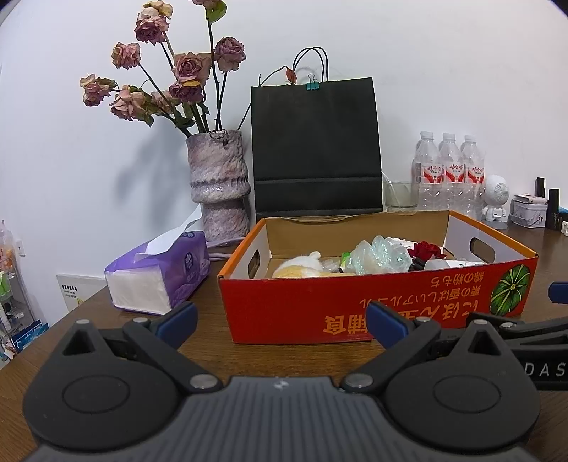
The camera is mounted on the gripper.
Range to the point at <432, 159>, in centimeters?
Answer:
roughly 51.9 centimeters
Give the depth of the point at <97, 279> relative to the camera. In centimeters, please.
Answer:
roughly 82.4 centimeters
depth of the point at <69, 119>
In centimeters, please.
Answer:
roughly 67.1 centimeters
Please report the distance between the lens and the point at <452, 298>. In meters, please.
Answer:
roughly 0.201 meters
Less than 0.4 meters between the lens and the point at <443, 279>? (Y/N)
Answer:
Y
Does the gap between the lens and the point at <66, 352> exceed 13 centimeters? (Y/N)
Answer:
N
